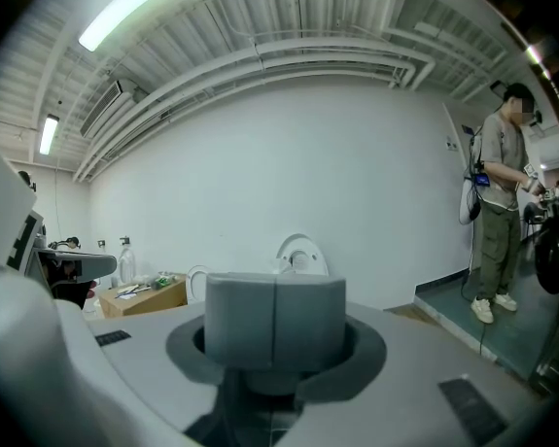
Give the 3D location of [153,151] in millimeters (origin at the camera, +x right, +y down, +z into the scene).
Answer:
(-1712, -980, 1501)

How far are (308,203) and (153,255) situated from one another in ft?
6.38

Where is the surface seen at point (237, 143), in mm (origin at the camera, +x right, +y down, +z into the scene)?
(-415, -796, 1320)

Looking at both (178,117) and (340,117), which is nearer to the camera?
(340,117)

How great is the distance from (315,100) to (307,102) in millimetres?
85

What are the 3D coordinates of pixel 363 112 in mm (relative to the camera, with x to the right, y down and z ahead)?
(840, -1117, 1147)

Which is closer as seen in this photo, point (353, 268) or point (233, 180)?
point (353, 268)

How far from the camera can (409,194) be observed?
3.579 ft

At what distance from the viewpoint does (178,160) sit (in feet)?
4.69

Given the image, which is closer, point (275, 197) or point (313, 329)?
point (313, 329)

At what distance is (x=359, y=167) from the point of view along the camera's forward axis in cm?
116.2

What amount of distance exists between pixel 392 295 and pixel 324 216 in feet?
3.38

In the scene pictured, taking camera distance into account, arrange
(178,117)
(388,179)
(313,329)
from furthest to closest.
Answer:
(178,117) → (388,179) → (313,329)

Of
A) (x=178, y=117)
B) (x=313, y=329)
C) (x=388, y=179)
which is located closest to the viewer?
(x=313, y=329)

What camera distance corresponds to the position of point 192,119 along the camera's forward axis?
4.625 ft

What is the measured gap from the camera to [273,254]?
1272mm

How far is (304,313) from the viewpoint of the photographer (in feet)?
0.21

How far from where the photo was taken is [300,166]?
123.5 centimetres

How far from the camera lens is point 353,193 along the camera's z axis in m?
1.17

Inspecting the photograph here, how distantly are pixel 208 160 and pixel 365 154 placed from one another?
152.8 cm

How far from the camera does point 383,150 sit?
1124 millimetres

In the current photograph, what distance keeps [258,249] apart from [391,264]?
122.6cm

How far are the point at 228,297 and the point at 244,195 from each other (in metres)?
1.31
